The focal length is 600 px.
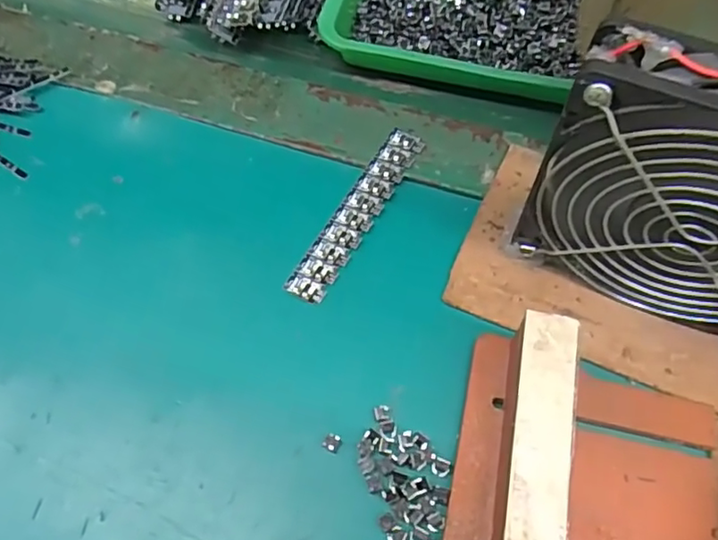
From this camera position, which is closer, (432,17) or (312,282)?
(312,282)

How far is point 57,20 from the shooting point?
0.381m

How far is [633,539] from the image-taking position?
227mm

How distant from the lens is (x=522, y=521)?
0.201 m

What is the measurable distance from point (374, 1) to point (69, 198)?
21.5 centimetres

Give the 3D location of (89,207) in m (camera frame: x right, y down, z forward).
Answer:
(-0.139, -0.032, 0.310)

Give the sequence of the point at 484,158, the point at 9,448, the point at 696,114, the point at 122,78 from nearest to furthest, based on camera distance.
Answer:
the point at 696,114, the point at 9,448, the point at 484,158, the point at 122,78

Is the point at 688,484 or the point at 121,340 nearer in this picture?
the point at 688,484

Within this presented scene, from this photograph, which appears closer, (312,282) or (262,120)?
(312,282)

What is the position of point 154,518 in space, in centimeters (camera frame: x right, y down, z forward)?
(-8.2, 9.9, 24.0)

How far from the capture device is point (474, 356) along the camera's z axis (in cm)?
26.3

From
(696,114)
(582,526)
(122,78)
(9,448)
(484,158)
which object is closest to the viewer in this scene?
(696,114)

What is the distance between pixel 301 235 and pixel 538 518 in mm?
166

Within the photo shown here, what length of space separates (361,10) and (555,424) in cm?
27.7

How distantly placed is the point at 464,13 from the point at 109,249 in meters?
0.241

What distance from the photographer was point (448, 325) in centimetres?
27.3

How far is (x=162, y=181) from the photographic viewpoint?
315 mm

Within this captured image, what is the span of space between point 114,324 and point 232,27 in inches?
7.45

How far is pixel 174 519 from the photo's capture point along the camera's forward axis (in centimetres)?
24.0

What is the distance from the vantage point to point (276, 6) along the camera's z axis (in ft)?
1.152

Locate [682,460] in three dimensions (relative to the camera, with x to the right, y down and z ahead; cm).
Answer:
(12.9, 7.6, 24.1)

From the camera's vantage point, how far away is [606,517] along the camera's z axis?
0.231 m

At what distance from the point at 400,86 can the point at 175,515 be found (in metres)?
0.256
